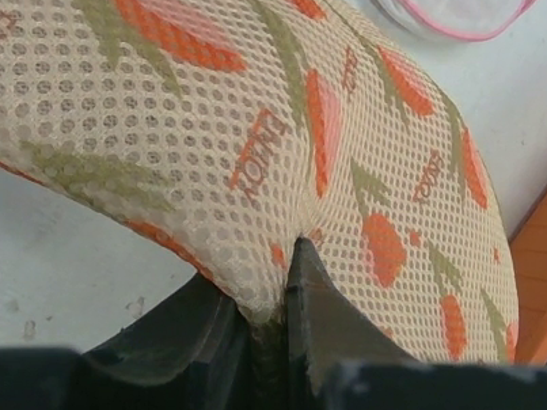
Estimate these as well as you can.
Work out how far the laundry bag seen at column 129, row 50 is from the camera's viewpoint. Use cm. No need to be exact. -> About 10 cm.
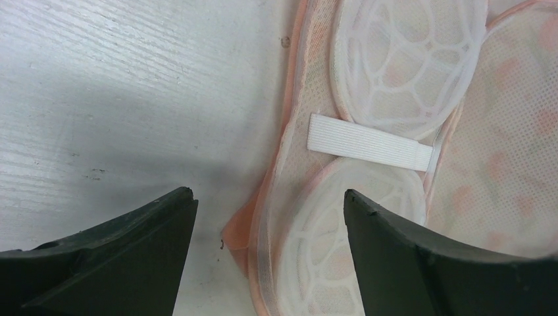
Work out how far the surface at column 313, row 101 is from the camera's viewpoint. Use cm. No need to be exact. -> About 17 cm.
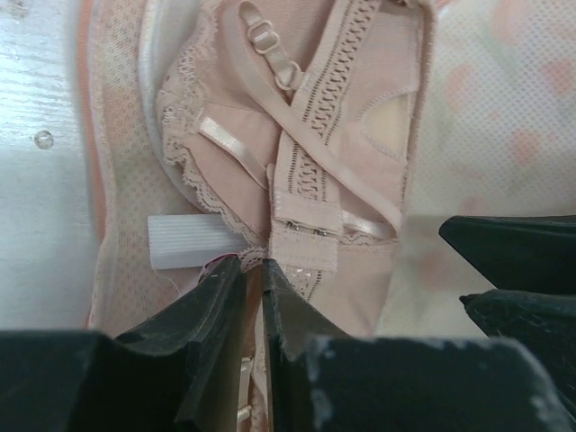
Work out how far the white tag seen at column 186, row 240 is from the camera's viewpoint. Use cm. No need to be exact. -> About 15 cm.
